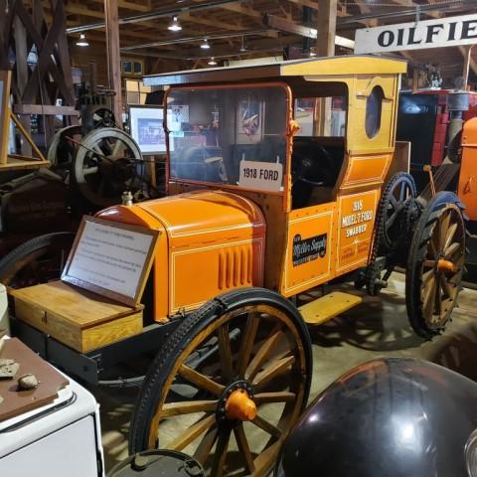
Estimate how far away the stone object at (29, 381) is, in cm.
132.9
